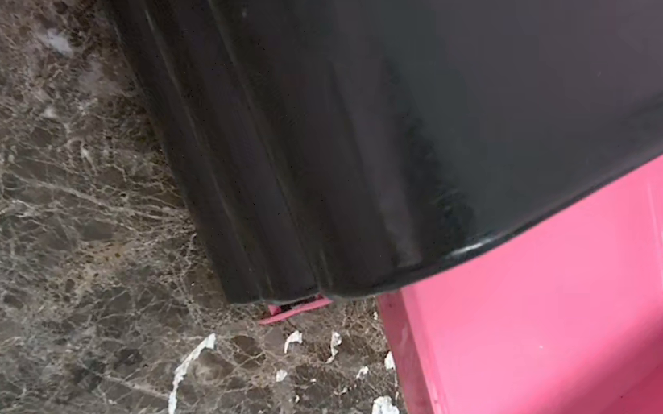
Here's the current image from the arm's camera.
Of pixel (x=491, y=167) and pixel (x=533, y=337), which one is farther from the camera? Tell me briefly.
Pixel (x=533, y=337) is further.
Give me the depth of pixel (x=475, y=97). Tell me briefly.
I'd estimate 12.4 cm.
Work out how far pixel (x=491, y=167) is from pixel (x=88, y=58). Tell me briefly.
Close to 22.1 cm.
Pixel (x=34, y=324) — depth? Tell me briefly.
24.6 cm from the camera.
